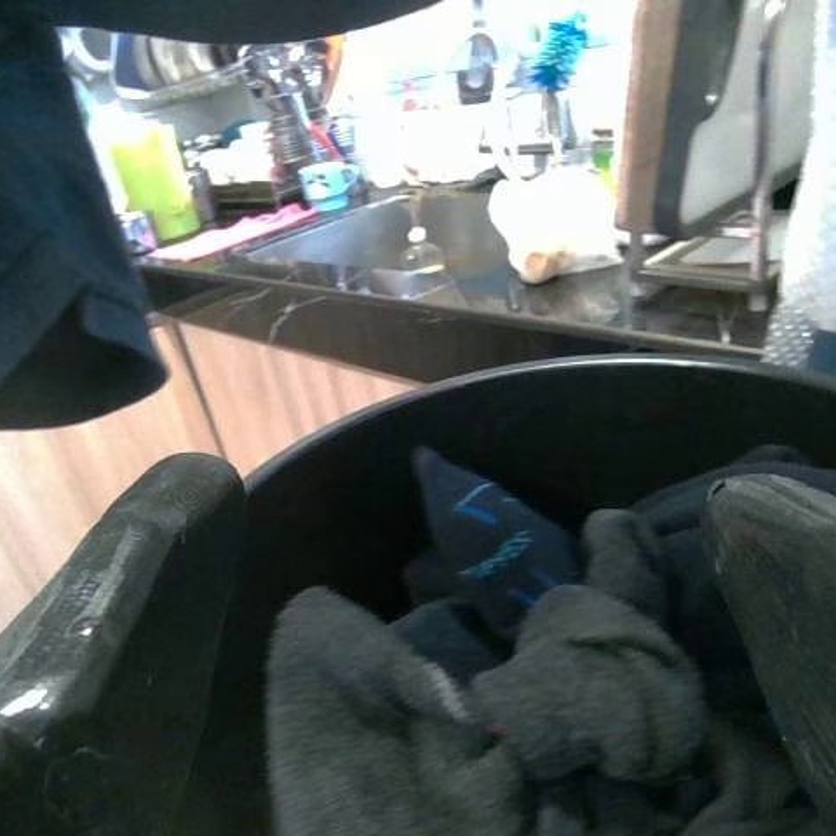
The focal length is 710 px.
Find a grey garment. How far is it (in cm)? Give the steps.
Location: (601, 692)
Opposite edges: (536, 778), (658, 628)
Span in pixels = √((658 − 536)² + (778 − 628)²) = 193 px
Actual span ≈ 5.0 cm
Depth = focal length × actual span ÷ span in pixels = 710 × 5.0 ÷ 193 = 18.4 cm
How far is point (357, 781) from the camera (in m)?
0.176
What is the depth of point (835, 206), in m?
0.341
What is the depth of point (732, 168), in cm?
56.4
